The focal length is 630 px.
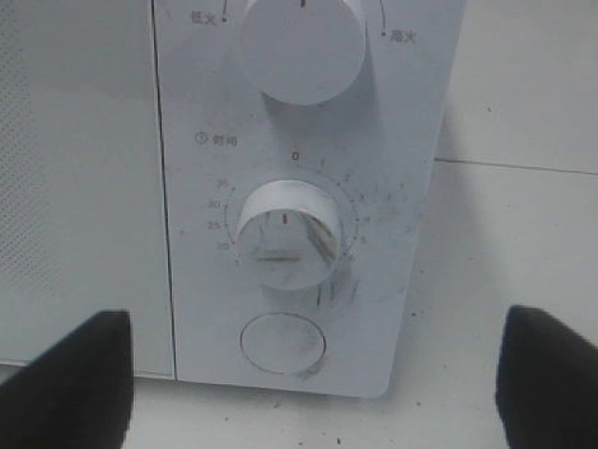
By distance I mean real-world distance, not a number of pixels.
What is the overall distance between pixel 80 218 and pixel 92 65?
6.3 centimetres

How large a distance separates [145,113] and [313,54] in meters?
0.066

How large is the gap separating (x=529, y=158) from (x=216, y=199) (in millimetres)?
360

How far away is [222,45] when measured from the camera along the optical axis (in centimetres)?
19.6

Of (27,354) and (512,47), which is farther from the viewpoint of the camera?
(512,47)

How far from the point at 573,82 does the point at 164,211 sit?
1.814ft

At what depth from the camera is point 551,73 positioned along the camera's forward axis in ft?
2.205

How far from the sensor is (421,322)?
351mm

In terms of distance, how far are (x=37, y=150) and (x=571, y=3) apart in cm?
88.7

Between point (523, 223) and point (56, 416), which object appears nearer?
point (56, 416)

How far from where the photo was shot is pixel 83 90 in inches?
8.31

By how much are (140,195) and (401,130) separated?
0.318ft

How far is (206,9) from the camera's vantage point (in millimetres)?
190

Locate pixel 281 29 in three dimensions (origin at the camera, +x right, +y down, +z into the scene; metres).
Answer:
(-0.005, -0.054, 0.175)

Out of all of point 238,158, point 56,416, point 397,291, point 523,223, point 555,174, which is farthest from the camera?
point 555,174

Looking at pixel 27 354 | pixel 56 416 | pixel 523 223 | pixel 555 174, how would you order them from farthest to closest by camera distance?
pixel 555 174, pixel 523 223, pixel 27 354, pixel 56 416

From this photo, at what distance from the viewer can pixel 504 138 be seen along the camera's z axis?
539 millimetres

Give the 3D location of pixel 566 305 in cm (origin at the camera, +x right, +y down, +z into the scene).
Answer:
(15.5, 4.7, 36.9)

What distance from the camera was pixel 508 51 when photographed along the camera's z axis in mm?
719

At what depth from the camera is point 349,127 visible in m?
0.209

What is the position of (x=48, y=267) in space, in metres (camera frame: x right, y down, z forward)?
(-0.099, 0.017, 0.258)

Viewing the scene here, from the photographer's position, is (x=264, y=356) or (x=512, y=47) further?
(x=512, y=47)

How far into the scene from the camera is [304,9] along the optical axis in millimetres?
171
